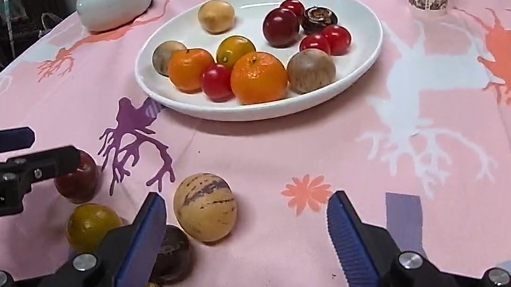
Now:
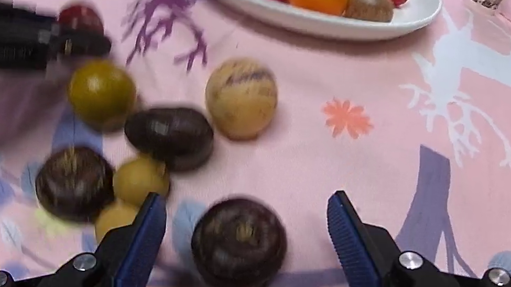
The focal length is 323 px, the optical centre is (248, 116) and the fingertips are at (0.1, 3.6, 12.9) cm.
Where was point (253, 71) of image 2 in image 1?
[204, 185]
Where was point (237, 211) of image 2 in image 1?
out of view
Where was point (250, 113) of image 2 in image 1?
[211, 224]
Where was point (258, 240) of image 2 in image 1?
out of view
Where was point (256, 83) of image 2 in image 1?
[208, 196]
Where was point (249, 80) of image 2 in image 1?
[202, 196]
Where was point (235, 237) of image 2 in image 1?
out of view
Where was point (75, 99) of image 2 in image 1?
[73, 239]
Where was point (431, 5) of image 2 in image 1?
[374, 39]
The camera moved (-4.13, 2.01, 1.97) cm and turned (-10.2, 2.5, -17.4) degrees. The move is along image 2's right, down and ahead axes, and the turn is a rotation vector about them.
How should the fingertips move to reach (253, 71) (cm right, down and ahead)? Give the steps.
Same point in image 1: (204, 185)
Lens distortion: small
Without the rotation = (204, 185) rotated by (10.2, -2.5, 17.4) degrees = (181, 109)
Shift in x = 181 - 253 = -72 px
Pixels from centre = 181 - 248 = -67 px
Depth = (focal length · move right - pixels from centre · move ahead) / shift = (323 · (-4.13) - (-67) · 1.97) / (-72) = (-1333.99 - (-131.99)) / (-72) = -1202 / (-72) = 16.7 cm
Right of the camera = (x - centre x) · depth / focal length = (253 - 248) · 16.7 / 323 = 0.3 cm
Down from the camera = (y - centre y) · depth / focal length = (71 - 116) · 16.7 / 323 = -2.3 cm
From the fingertips = (right, down, depth) - fingertips = (0.3, -2.3, 16.7) - (0.1, 3.6, 12.9) = (0.2, -5.9, 3.8) cm
Would the fingertips close on that exact spot? no
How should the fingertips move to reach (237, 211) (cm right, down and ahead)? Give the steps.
Same point in image 1: out of view, so can't triangulate
Depth by eye ≈ 13.4 cm
Right of the camera ≈ -0.5 cm
Down from the camera ≈ 4.1 cm
From the fingertips = (right, down, depth) - fingertips = (-0.5, 4.1, 13.4) - (0.1, 3.6, 12.9) = (-0.6, 0.5, 0.5) cm
Would the fingertips close on that exact spot? yes
